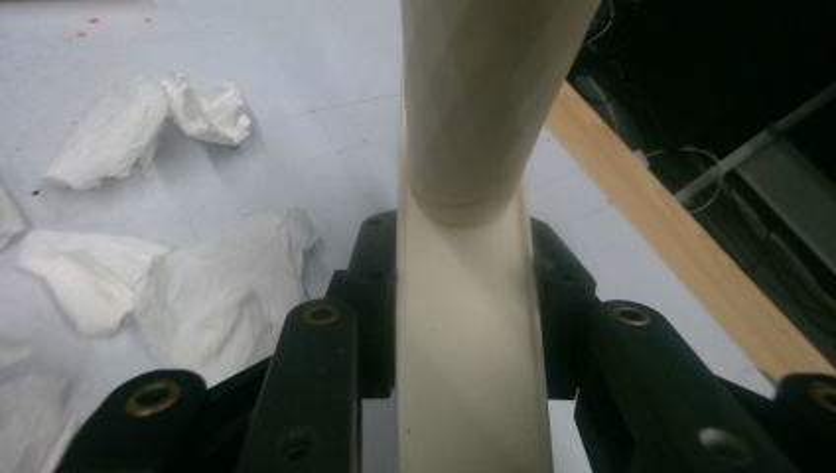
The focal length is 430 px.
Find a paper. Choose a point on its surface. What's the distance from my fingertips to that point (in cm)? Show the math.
Where the fingertips would meet: at (451, 261), depth ≈ 11.2 cm
Paper: at (209, 117), depth ≈ 18.2 cm
Ahead = object depth - fingertip depth = 18.2 - 11.2 = 7.0 cm
Right of the fingertips ≈ -9.7 cm
Down from the fingertips ≈ -5.7 cm
Distance = √(ahead² + right² + down²) = √(7.0² + (-9.7)² + (-5.7)²) = 13.3 cm
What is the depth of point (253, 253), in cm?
17.5
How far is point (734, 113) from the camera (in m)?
1.27
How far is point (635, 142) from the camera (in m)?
1.57
